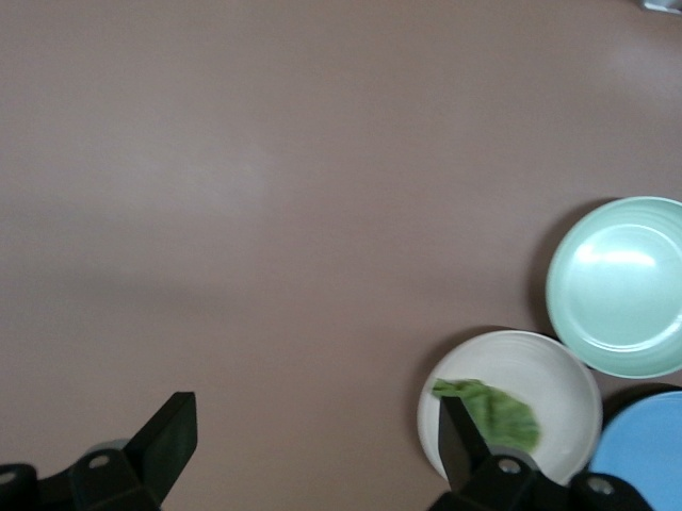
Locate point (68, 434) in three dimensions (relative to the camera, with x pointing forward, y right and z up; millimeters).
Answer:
(497, -335, -213)

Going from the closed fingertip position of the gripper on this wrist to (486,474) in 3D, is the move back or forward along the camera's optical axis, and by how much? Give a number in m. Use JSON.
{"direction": "back", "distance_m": 0.063}

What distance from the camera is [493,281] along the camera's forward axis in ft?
1.536

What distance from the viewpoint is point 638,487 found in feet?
1.559

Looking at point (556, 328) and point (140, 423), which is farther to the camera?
point (140, 423)

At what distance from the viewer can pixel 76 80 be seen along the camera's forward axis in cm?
46.2

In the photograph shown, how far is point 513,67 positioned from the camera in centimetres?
44.9

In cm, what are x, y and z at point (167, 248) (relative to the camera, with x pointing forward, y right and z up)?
(47.5, -20.4, 1.3)

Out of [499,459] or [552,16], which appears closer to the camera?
[499,459]

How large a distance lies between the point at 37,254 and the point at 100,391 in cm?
17.7

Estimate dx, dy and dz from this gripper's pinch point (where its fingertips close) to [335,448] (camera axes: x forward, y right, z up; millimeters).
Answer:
(326, -1, -163)

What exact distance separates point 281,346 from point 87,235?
10.23 inches

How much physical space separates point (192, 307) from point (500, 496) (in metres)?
0.442

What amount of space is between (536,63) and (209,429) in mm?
562

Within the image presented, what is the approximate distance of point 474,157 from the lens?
0.458 metres

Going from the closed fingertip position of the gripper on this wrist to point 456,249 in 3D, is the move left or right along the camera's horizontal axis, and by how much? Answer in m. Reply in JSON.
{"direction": "right", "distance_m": 0.137}

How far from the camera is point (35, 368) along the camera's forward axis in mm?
492

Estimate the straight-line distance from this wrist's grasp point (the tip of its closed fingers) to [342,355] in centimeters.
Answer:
32.0

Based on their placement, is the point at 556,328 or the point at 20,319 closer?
the point at 556,328

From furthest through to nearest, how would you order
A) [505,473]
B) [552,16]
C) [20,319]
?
[20,319] → [552,16] → [505,473]

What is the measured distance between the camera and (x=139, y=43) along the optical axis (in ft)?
1.499

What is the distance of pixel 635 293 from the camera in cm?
45.6

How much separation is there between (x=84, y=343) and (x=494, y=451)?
0.516 meters

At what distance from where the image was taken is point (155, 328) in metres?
0.484

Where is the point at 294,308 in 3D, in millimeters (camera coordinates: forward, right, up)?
(477, -57, -56)

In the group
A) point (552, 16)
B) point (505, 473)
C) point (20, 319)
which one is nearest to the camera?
point (505, 473)

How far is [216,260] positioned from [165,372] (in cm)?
14.9
